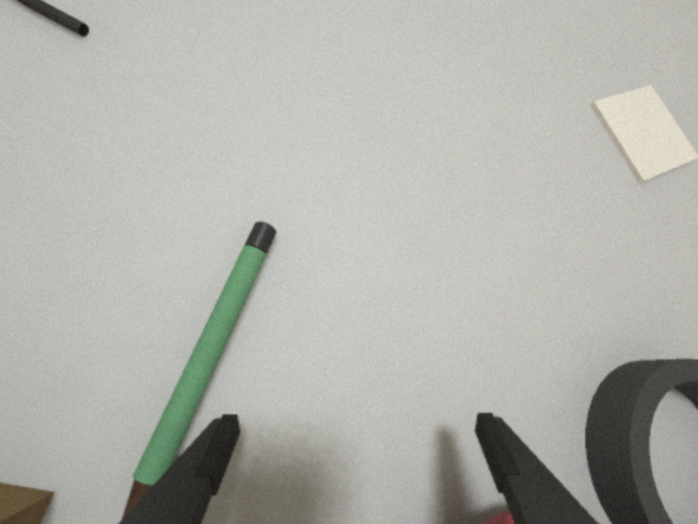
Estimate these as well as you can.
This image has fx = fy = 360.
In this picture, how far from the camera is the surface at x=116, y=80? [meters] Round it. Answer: Roughly 0.18 meters from the viewpoint.
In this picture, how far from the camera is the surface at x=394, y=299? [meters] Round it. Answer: Roughly 0.17 meters from the viewpoint.
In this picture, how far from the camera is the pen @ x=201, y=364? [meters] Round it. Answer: Roughly 0.14 meters from the viewpoint.
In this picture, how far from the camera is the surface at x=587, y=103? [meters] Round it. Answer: Roughly 0.25 meters from the viewpoint.
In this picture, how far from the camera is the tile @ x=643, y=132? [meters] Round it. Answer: Roughly 0.24 meters from the viewpoint.
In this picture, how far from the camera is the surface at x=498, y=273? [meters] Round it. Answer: Roughly 0.19 meters from the viewpoint.
